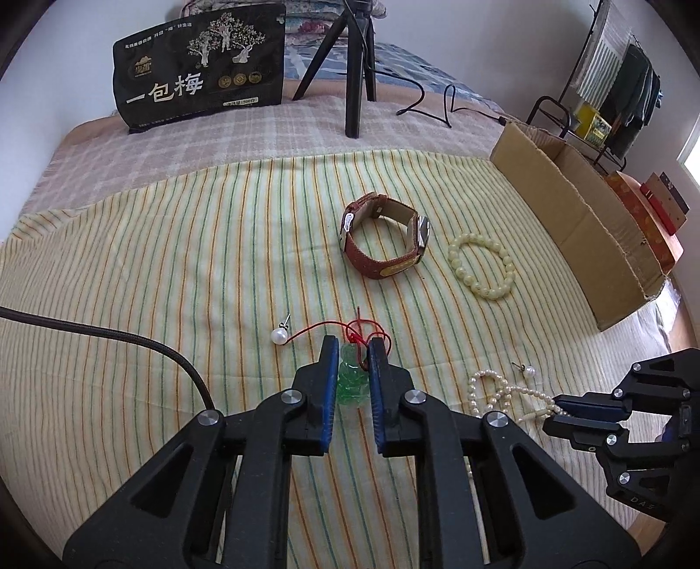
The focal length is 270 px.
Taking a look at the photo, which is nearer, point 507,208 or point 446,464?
point 446,464

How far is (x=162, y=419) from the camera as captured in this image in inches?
3.84

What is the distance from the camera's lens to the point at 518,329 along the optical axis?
6.36 inches

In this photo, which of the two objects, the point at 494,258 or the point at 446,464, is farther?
the point at 494,258

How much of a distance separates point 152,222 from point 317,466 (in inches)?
7.69

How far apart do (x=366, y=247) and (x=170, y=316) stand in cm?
13.2

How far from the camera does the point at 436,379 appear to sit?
135 millimetres

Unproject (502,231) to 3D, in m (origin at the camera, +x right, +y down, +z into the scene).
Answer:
(0.137, -0.041, 0.214)

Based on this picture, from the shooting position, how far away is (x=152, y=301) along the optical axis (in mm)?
130

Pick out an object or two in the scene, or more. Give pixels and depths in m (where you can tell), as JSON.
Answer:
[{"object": "black snack bag", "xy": [197, 66]}, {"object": "pale bead bracelet", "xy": [481, 265]}, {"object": "green jade pendant", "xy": [351, 380], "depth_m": 0.115}, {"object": "black cord", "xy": [132, 340]}, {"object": "red cord", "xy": [363, 328]}, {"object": "brown-strapped watch", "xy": [383, 234], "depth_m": 0.188}]

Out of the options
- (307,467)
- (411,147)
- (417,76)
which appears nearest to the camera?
(307,467)

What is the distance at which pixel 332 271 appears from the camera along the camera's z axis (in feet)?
0.537

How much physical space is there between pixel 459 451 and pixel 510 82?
221.3 cm

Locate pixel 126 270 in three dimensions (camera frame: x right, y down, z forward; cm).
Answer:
(-15.3, -0.4, 13.6)

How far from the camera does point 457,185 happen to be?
237 mm

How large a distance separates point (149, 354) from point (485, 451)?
0.160m

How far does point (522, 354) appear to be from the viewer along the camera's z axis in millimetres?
151

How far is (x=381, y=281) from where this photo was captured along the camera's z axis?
164mm
